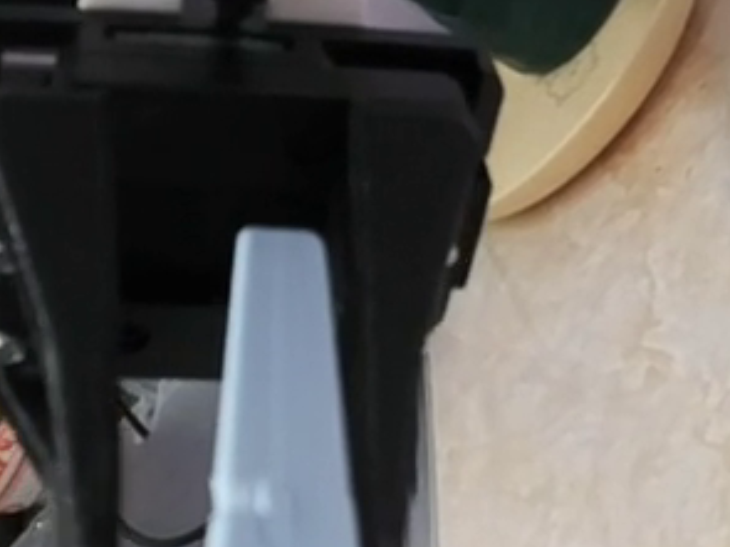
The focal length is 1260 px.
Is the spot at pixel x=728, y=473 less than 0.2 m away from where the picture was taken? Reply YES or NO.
NO.

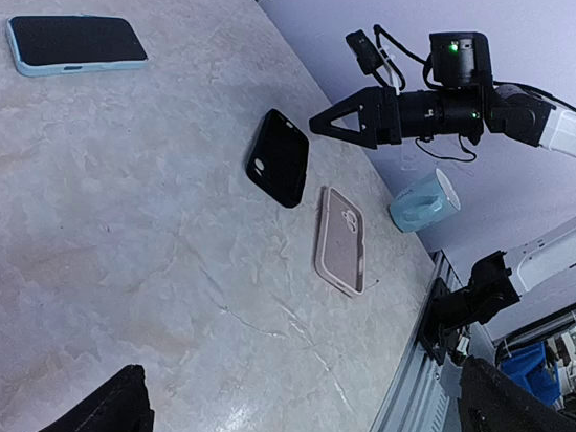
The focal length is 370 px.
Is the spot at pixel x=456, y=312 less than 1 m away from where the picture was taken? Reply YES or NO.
YES.

